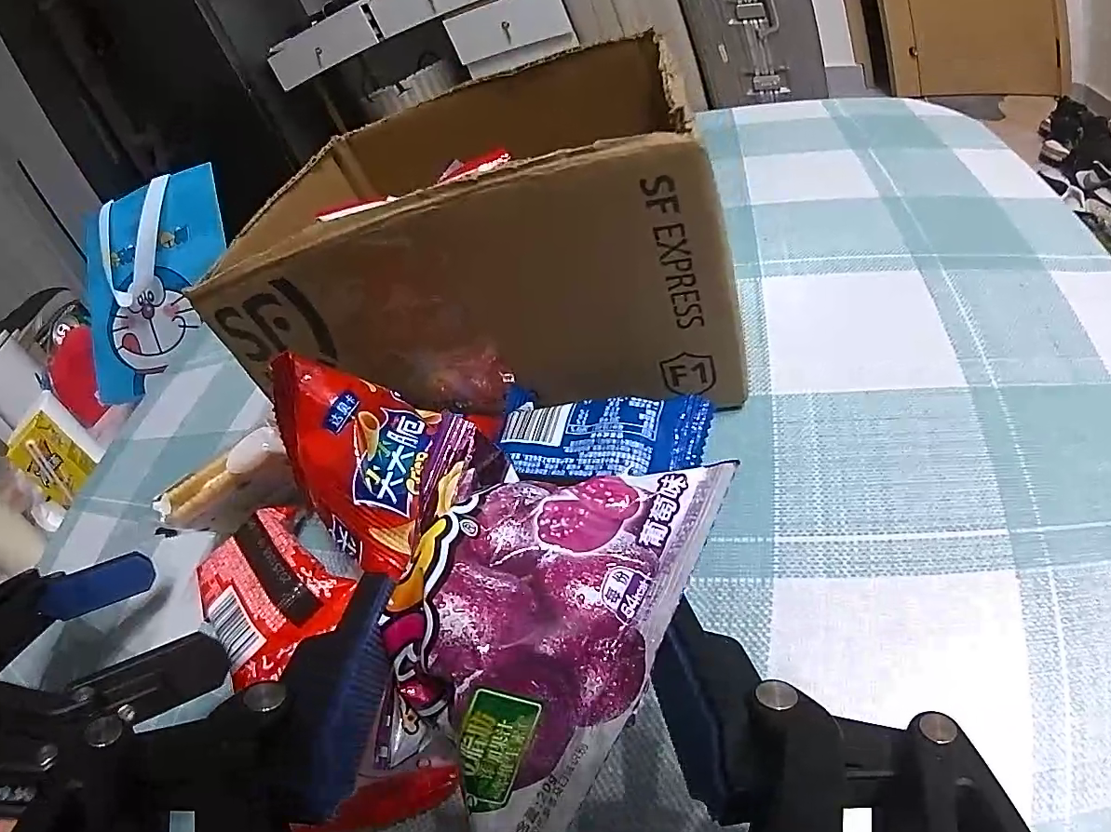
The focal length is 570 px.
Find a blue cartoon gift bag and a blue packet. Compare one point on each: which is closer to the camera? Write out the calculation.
Blue cartoon gift bag: at (152, 241), depth ≈ 48.3 cm
Blue packet: at (628, 435), depth ≈ 16.3 cm
Compare the depths: 16.3 < 48.3
Answer: blue packet
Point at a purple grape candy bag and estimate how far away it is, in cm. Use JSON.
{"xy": [555, 590], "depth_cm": 10.1}
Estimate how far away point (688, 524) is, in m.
0.11
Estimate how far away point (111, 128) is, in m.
1.76
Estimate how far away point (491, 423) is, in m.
0.20
